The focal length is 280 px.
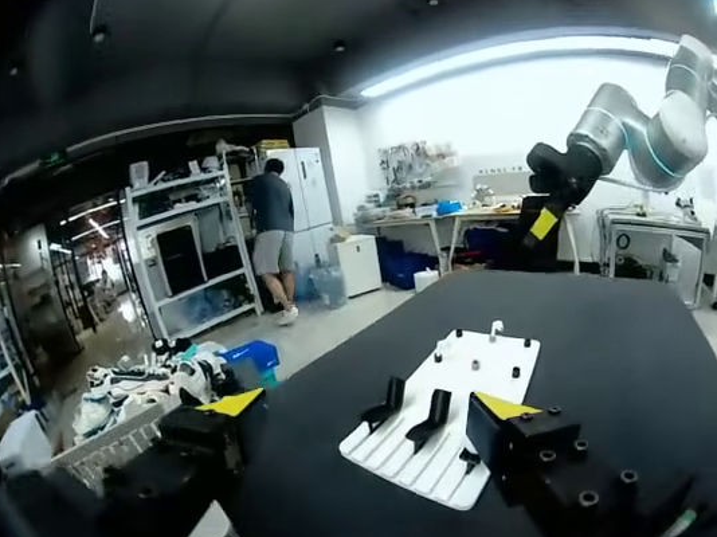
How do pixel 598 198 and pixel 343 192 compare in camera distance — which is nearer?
pixel 598 198

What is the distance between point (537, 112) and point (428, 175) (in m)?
1.59

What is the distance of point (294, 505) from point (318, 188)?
371.3 centimetres

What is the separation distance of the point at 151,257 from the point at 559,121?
4.60m

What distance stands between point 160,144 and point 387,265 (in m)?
3.45

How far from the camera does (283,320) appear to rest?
8.964 ft

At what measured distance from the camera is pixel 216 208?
3178 mm

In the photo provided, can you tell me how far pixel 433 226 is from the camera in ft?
9.52

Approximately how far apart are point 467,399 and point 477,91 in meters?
3.48

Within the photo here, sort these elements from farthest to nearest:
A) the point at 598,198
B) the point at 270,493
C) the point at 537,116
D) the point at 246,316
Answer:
the point at 246,316, the point at 537,116, the point at 598,198, the point at 270,493

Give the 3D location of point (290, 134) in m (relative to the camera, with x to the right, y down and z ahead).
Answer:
(-1.104, -2.168, 4.137)

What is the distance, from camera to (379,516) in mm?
178

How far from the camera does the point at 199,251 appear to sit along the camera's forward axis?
8.710ft

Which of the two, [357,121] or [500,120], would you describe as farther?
[357,121]

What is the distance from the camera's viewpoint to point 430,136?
3.24m

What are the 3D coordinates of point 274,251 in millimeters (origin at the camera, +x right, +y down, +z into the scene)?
(-769, -160, 2522)

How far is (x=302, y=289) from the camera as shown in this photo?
10.732 ft

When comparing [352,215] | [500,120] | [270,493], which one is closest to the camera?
[270,493]

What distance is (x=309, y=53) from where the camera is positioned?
2909mm

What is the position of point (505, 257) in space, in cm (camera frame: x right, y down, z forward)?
(116.4, -10.7, 204.1)

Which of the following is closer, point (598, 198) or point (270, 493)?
point (270, 493)

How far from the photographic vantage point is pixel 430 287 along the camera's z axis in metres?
0.73

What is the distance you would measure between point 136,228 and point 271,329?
180.6cm
